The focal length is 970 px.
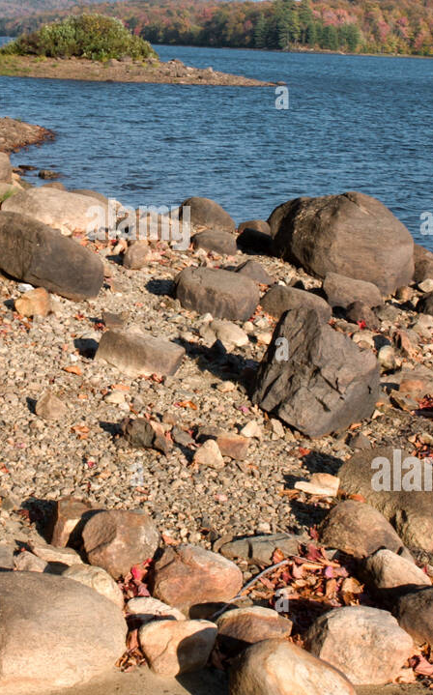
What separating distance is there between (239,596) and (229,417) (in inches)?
133

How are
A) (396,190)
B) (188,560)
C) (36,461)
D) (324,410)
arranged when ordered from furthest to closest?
(396,190) > (324,410) > (36,461) > (188,560)

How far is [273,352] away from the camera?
37.4ft

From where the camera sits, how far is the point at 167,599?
25.0 feet

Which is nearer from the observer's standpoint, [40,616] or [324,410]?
[40,616]

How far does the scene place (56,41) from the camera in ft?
248

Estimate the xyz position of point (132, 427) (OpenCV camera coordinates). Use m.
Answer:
(-0.85, 0.81, 9.87)

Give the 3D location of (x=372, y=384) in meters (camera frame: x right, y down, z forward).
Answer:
(1.79, 0.41, 11.42)

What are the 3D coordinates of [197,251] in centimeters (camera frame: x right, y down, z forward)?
(-36, -181, 1821)

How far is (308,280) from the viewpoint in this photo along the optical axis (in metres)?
17.3

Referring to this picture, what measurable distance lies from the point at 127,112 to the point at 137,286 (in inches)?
1436

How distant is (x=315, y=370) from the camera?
36.3ft

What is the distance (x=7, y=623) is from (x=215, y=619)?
5.98ft

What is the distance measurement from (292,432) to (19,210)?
806cm

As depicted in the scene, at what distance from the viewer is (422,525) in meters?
9.31

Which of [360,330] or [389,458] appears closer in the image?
[389,458]

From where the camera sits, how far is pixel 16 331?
470 inches

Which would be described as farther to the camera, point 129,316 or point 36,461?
point 129,316

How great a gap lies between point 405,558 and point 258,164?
28076mm

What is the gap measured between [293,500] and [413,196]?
23.6 m

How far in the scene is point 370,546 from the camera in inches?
347

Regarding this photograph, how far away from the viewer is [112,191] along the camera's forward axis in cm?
2698

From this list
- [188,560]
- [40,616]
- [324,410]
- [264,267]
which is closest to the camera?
[40,616]
